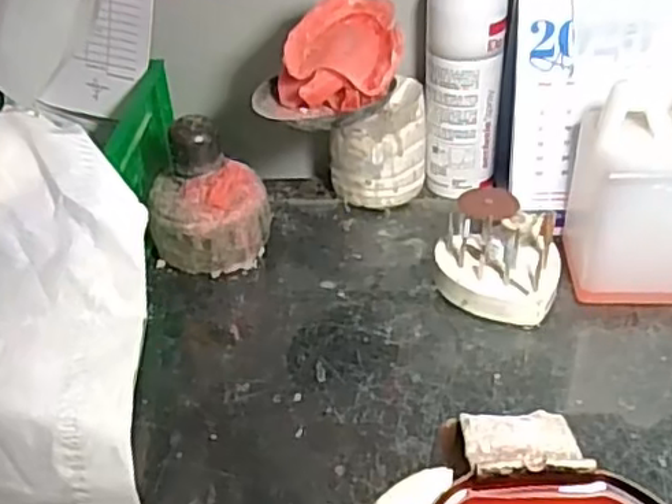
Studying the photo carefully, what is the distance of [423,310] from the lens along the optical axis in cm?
46.7

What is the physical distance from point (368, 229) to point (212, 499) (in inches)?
8.59

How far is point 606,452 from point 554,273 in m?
0.107

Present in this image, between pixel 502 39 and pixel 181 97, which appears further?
pixel 181 97

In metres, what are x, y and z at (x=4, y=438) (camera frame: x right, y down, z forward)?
(-0.119, 0.067, 0.287)

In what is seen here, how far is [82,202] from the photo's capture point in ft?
1.091

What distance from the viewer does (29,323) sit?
0.319 metres

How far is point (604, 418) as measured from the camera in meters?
0.398

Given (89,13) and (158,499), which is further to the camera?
(89,13)

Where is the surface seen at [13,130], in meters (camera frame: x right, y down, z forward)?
(-0.137, -0.051, 0.338)

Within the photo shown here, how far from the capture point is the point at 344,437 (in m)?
0.398

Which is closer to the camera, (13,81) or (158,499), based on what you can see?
(158,499)

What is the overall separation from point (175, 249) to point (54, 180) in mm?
162

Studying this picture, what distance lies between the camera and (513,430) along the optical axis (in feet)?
0.764

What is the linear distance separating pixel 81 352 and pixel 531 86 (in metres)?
0.306

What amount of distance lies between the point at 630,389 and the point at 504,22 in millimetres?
229

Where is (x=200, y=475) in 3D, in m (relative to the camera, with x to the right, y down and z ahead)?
(-0.065, 0.108, 0.384)

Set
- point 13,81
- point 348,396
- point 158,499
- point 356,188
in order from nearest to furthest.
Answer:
point 158,499
point 348,396
point 13,81
point 356,188

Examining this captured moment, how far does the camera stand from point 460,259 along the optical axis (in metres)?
0.460

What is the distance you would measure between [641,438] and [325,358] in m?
0.168

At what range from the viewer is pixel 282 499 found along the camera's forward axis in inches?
14.65

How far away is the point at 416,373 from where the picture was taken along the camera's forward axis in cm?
42.9

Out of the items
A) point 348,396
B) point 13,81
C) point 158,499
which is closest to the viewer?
point 158,499
